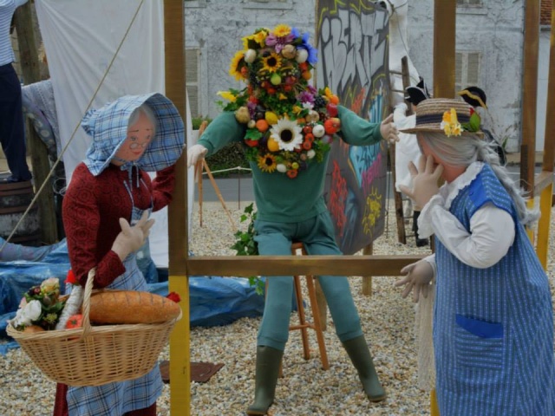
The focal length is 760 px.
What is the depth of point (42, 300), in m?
2.346
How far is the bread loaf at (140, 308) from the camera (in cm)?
231.4
